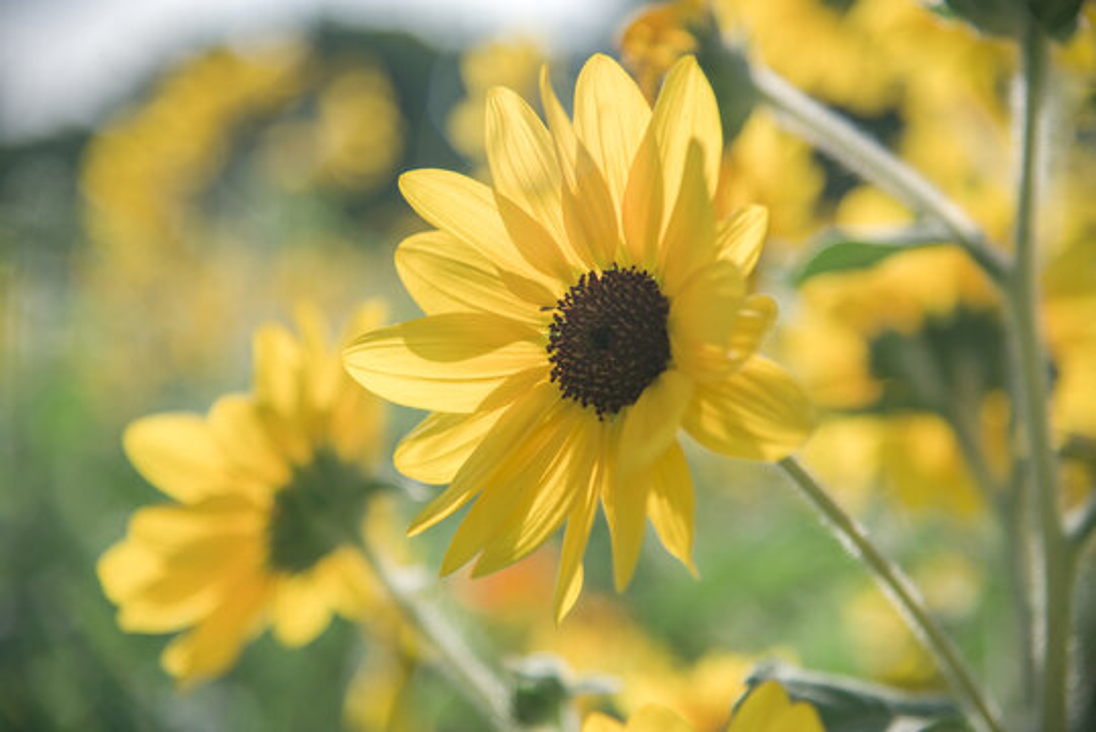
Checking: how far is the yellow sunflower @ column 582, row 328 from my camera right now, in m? 0.235 m
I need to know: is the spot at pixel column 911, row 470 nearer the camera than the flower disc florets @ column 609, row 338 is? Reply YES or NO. NO
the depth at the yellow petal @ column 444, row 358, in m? 0.221 m
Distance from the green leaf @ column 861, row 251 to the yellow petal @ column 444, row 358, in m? 0.069 m
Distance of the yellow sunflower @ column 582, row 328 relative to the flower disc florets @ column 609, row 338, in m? 0.005 m
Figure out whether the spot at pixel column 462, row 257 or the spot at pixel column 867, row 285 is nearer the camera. the spot at pixel column 462, row 257
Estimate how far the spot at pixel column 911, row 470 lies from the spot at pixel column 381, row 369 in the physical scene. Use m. 0.158 m
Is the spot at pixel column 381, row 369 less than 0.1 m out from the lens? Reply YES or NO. NO
